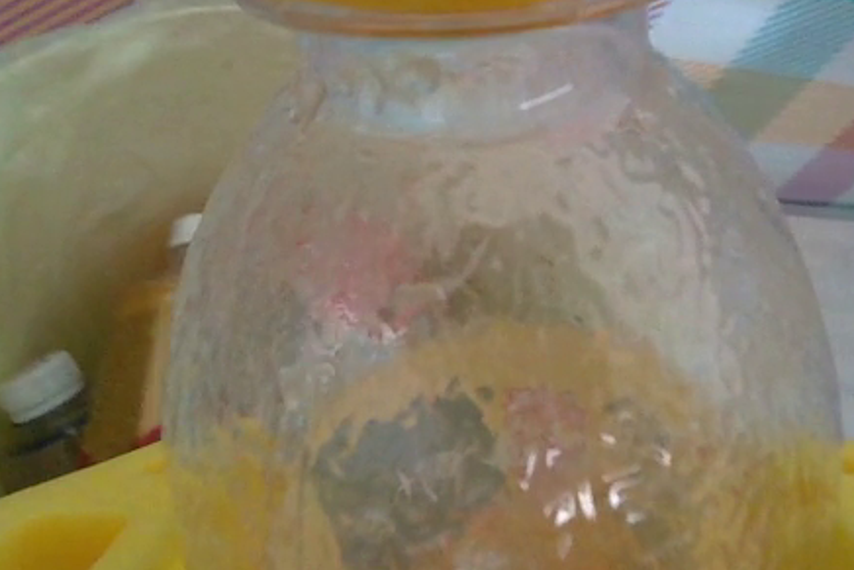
In reality, the white cap located at (x=51, y=380) is 0.9 inches wide.
The z-distance from the camera to the white cap located at (x=51, y=380) is 13.3 inches.
